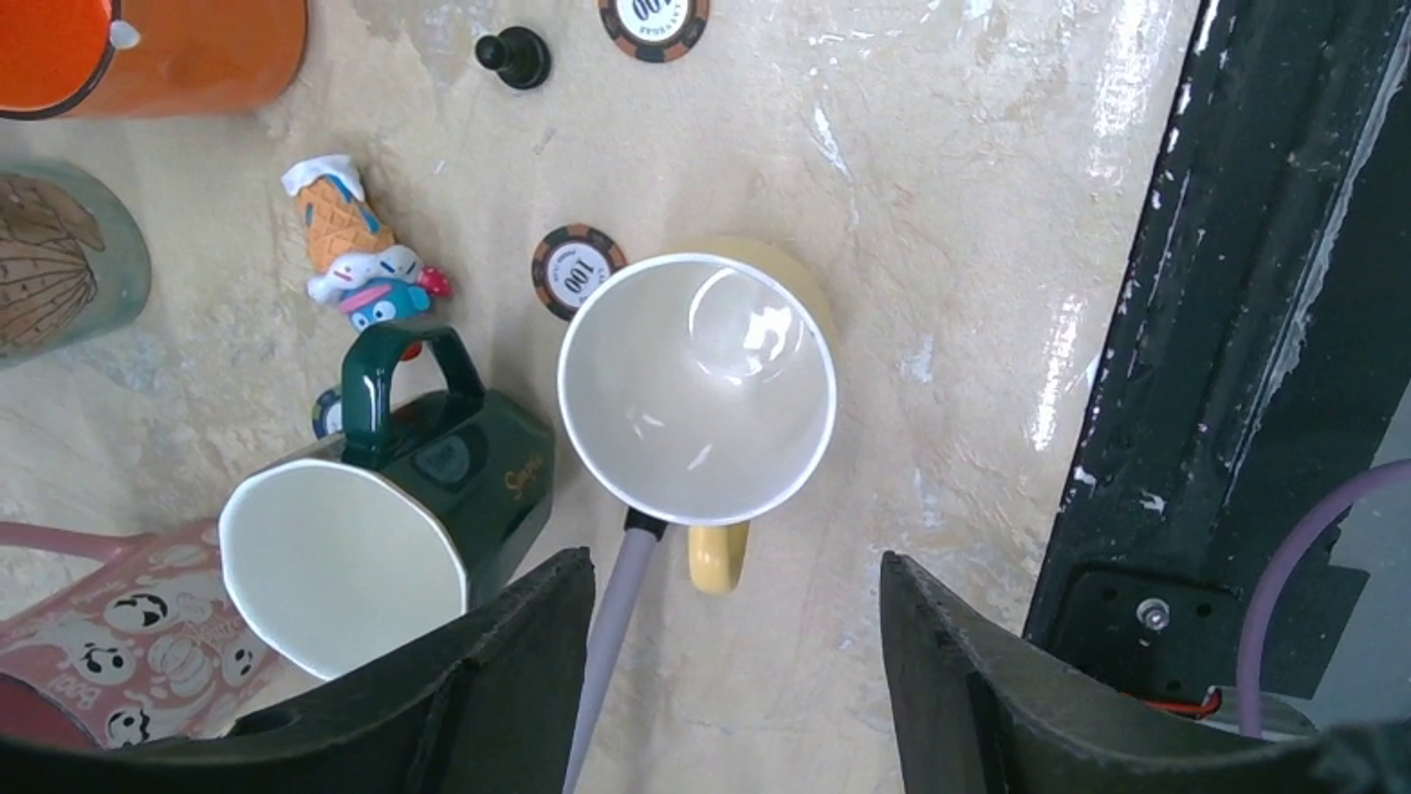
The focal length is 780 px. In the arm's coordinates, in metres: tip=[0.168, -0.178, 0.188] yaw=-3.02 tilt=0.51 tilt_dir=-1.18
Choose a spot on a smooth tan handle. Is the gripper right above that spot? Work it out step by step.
Smooth tan handle: at (715, 542)
Spot straight below the gripper: (814, 366)
Error right in the picture ≈ -0.024 m
Error up in the picture ≈ -0.041 m
Picture right, in the arm's axes = (cos(yaw), sin(yaw)) = (cos(-3.02), sin(-3.02)) = (-0.993, -0.121)
Picture up, in the arm's axes = (-sin(yaw), cos(yaw)) = (0.121, -0.993)
Move = error right × picture right + error up × picture up = -0.024 × (-0.993, -0.121) + (-0.041) × (0.121, -0.993) = (0.019, 0.044) m
New position = tip + move = (0.168, -0.178) + (0.019, 0.044) = (0.187, -0.134) m
Length of the move = √(0.019² + 0.044²) = 0.048 m
Lined up (within 0.02 m)? 0.048 ≥ 0.02, so no
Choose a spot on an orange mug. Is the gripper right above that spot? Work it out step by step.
Orange mug: at (103, 58)
Spot straight below the gripper: (814, 366)
Error right in the picture ≈ -0.199 m
Error up in the picture ≈ 0.099 m
Picture right, in the arm's axes = (cos(yaw), sin(yaw)) = (cos(-3.02), sin(-3.02)) = (-0.993, -0.121)
Picture up, in the arm's axes = (-sin(yaw), cos(yaw)) = (0.121, -0.993)
Move = error right × picture right + error up × picture up = -0.199 × (-0.993, -0.121) + 0.099 × (0.121, -0.993) = (0.210, -0.074) m
New position = tip + move = (0.168, -0.178) + (0.210, -0.074) = (0.378, -0.252) m
Length of the move = √(0.210² + (-0.074)²) = 0.223 m
Lined up (within 0.02 m)? 0.223 ≥ 0.02, so no
